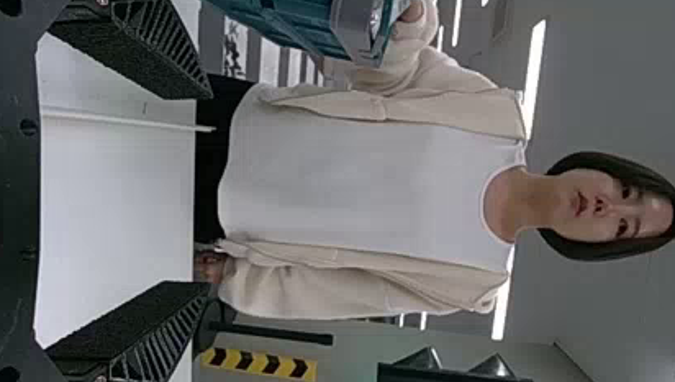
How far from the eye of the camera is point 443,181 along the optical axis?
66.3 cm

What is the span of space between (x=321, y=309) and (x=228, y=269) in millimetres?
221

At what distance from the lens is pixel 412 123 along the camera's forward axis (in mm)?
671

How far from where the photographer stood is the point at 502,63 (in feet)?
16.08

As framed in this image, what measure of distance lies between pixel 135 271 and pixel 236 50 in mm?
2358

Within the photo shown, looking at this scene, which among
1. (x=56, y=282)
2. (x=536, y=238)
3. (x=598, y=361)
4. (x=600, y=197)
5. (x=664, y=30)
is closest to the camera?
(x=56, y=282)

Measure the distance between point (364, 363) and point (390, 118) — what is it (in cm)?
225.7

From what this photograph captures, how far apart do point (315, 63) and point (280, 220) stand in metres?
5.13

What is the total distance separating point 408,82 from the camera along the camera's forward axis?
71.7 centimetres

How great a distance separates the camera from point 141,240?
50.8cm

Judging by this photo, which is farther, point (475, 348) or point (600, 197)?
point (475, 348)

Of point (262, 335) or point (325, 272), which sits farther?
point (262, 335)

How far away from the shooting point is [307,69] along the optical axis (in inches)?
191.40

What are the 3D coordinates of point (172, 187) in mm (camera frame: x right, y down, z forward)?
(-266, -5, 573)

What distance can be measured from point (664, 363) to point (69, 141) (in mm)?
2713

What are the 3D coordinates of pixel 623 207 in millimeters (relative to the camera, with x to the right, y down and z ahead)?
(497, 28, 611)

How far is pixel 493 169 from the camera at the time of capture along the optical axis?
0.68 metres

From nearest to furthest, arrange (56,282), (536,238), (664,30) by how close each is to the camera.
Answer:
1. (56,282)
2. (664,30)
3. (536,238)

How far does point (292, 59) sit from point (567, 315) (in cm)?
362.8

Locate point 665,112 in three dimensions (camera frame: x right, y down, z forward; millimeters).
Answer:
(1908, -458, 2044)

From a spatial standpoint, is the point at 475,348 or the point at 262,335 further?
the point at 475,348

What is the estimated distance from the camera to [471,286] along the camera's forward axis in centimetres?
68.5

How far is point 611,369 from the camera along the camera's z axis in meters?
2.26
